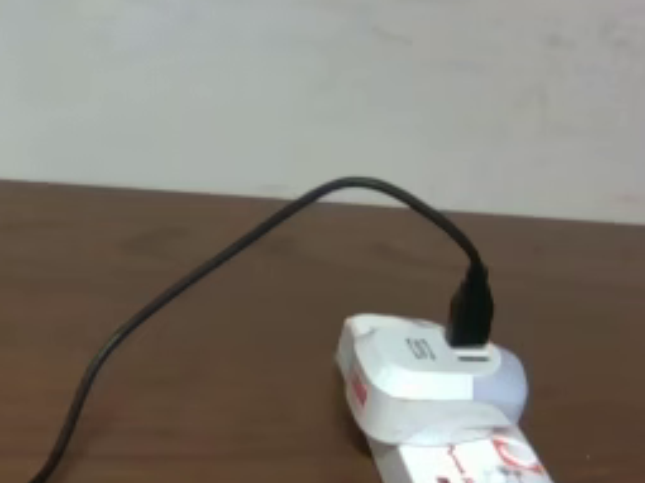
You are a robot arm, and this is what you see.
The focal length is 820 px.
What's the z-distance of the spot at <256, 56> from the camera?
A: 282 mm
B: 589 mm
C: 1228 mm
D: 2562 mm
B
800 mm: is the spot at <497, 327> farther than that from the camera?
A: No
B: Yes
A
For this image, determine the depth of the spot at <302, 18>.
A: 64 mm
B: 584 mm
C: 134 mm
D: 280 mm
B
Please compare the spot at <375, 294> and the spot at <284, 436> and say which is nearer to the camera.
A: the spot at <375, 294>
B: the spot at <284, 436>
B
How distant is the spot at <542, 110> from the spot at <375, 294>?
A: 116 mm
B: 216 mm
B
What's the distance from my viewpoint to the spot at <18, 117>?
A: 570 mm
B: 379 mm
A
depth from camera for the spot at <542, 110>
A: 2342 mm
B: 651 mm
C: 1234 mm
B
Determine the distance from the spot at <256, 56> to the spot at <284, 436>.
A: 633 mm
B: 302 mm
B
